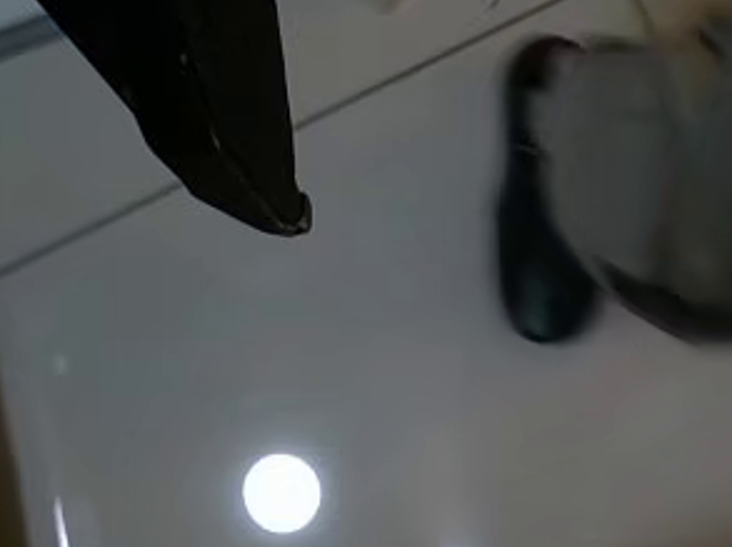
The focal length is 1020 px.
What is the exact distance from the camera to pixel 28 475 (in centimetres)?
66.9

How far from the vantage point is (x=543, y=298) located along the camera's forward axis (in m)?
0.610

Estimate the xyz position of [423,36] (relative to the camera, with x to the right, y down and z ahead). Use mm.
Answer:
(38, -152, 660)

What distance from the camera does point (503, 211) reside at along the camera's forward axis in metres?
0.626

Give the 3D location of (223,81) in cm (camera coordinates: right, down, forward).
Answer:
(-1.2, -1.6, 9.0)

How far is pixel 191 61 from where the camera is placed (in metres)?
0.082

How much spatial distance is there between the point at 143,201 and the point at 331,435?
194 mm

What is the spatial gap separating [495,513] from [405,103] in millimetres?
269

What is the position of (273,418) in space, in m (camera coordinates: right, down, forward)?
(-0.058, 0.094, 0.663)

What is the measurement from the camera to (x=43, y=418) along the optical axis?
67.3 cm

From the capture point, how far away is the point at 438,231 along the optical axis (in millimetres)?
655

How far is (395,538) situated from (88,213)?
28.7 cm

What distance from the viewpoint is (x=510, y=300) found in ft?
2.053

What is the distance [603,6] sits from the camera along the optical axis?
2.137 feet

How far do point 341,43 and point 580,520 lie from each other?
34.3 centimetres

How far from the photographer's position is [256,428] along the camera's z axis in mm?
663
